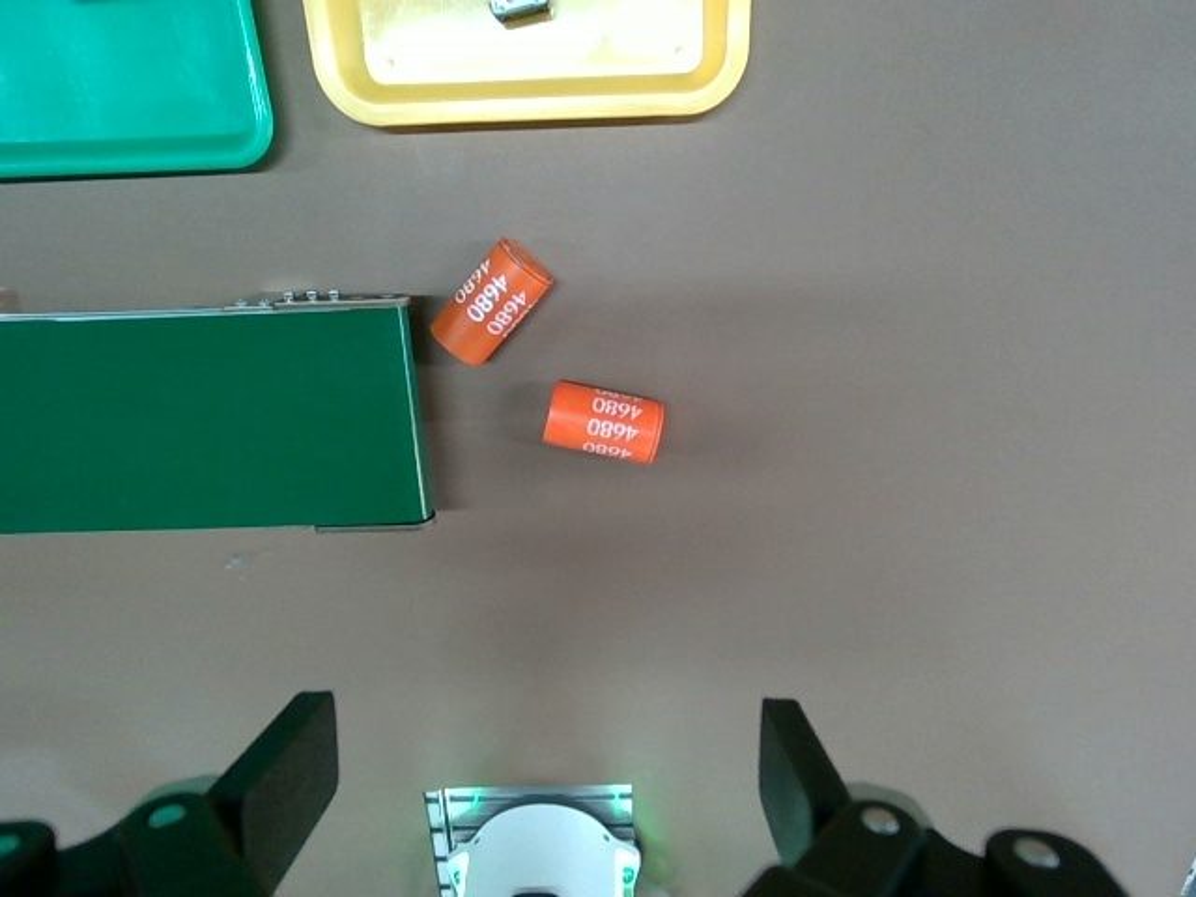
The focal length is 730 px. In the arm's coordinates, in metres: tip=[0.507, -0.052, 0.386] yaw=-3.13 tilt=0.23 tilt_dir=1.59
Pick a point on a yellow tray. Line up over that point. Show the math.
Yellow tray: at (397, 60)
Where the gripper would land: (580, 354)
Gap right in the image ≈ -0.113 m
Gap up in the image ≈ 0.194 m
Image right, in the arm's axes = (cos(yaw), sin(yaw)) = (cos(-3.13), sin(-3.13)) = (-1.000, -0.012)
Image up, in the arm's axes = (-sin(yaw), cos(yaw)) = (0.012, -1.000)
Move = gap right × image right + gap up × image up = -0.113 × (-1.000, -0.012) + 0.194 × (0.012, -1.000) = (0.115, -0.193) m
New position = tip + move = (0.507, -0.052) + (0.115, -0.193) = (0.622, -0.245) m
Distance to move = √(0.115² + (-0.193)²) = 0.225 m
Already lined up (within 0.02 m)? 0.225 ≥ 0.02, so no
